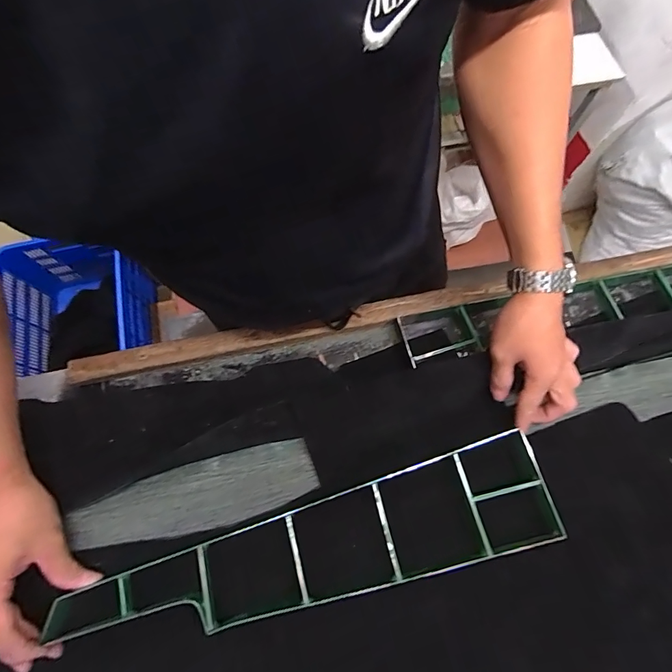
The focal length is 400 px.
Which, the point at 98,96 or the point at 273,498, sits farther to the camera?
the point at 273,498

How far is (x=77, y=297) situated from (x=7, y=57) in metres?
1.735

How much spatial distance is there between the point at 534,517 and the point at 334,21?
43.3cm

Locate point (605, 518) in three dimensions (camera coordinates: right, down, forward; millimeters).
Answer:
(290, 196, 433)

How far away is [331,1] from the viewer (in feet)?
0.509

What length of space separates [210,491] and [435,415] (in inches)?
9.98

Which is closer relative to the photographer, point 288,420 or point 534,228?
point 534,228

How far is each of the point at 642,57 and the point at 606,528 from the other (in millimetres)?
1400

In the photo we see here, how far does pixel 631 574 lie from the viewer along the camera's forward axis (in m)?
0.410

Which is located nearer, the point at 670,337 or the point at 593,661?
the point at 593,661

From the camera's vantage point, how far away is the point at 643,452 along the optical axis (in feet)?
1.462

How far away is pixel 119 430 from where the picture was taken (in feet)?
1.518

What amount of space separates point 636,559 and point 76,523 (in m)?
0.568

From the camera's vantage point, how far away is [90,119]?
0.170m

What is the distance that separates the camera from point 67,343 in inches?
59.78

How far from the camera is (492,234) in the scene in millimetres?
1561

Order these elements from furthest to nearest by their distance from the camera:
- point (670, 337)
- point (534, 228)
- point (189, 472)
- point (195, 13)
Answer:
point (670, 337) > point (189, 472) > point (534, 228) > point (195, 13)

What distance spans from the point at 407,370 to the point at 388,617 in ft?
0.810

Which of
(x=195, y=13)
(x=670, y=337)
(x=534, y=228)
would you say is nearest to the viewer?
(x=195, y=13)

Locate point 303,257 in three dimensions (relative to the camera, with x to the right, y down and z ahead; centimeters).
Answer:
(-2.4, -5.8, 29.5)

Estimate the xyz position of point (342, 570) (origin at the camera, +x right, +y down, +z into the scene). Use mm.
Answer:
(6, 220, 384)

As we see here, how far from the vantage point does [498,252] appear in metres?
1.563

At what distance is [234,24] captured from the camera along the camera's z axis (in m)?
0.156
